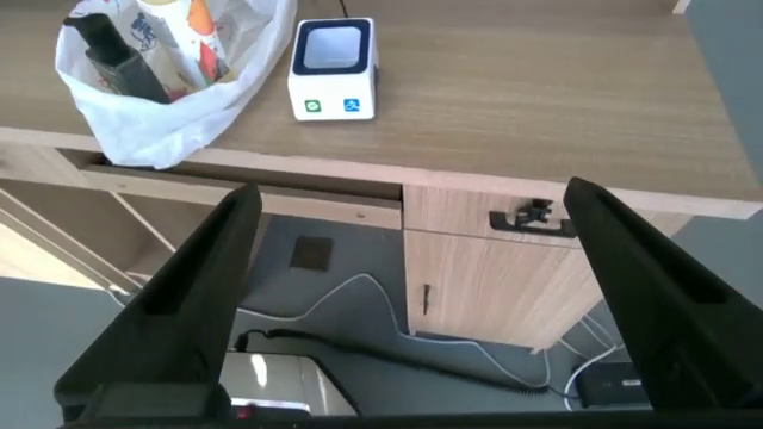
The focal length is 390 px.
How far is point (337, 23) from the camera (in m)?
0.449
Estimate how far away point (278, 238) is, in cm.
117.1
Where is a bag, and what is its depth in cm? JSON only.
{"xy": [149, 132], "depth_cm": 42.0}
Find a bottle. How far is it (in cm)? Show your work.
Position in the image: (123, 69)
Edges: (99, 74), (133, 48)
Span in the image = √((133 − 99)² + (74 − 48)²) = 43 px
Real span ≈ 4.5 cm
Depth = focal length × real span / span in the image = 390 × 4.5 / 43 = 40.8 cm
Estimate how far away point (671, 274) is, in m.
0.085
